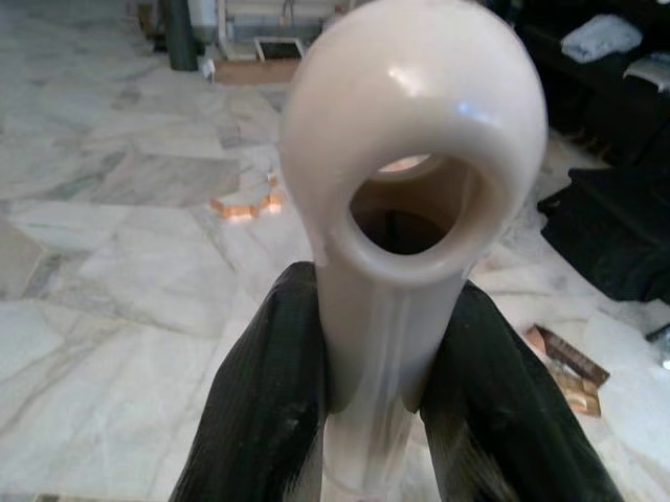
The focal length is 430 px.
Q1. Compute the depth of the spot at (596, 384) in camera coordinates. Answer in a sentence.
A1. The estimated depth of the spot at (596, 384) from the camera is 38.9 in.

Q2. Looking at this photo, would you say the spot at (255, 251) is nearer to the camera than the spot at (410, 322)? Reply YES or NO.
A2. NO

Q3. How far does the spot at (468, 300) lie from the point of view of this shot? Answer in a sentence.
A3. In camera coordinates, the spot at (468, 300) has a depth of 2.9 in.

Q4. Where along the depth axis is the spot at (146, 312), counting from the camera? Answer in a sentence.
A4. Measured from the camera, the spot at (146, 312) is 38.8 in away.

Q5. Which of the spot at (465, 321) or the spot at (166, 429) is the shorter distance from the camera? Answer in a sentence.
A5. Depth-wise, of the spot at (465, 321) and the spot at (166, 429), the nearer is the spot at (465, 321).

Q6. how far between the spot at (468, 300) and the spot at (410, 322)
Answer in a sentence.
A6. The spot at (410, 322) lies at a distance from the spot at (468, 300) of about 0.7 in.

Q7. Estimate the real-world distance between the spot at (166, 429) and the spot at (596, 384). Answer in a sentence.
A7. Going straight from the spot at (166, 429) to the spot at (596, 384) covers 37.4 in.

